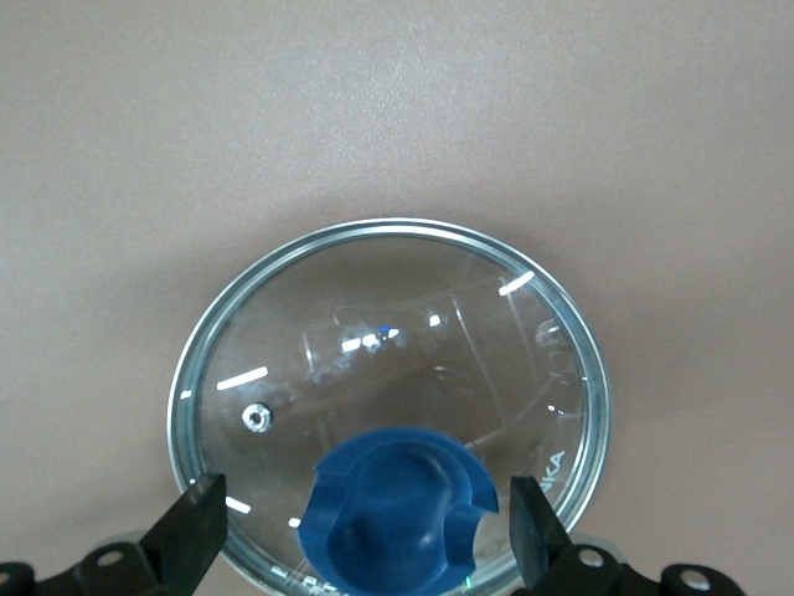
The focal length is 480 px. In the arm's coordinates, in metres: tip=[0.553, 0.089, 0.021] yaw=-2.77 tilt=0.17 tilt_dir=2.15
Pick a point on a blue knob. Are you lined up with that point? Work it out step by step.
Blue knob: pixel (405, 515)
Going straight down, the gripper lands at: (370, 485)
Error right in the image ≈ 0.011 m
Error up in the image ≈ 0.003 m
Image right, in the arm's axes = (cos(yaw), sin(yaw)) = (cos(-2.77), sin(-2.77)) = (-0.932, -0.363)
Image up, in the arm's axes = (-sin(yaw), cos(yaw)) = (0.363, -0.932)
Move = error right × image right + error up × image up = 0.011 × (-0.932, -0.363) + 0.003 × (0.363, -0.932) = (-0.009, -0.007) m
Goal = tip + move = (0.553, 0.089) + (-0.009, -0.007) = (0.544, 0.082) m
Distance to move = √((-0.009)² + (-0.007)²) = 0.011 m
Lined up (within 0.02 m)? 0.011 < 0.02, so yes
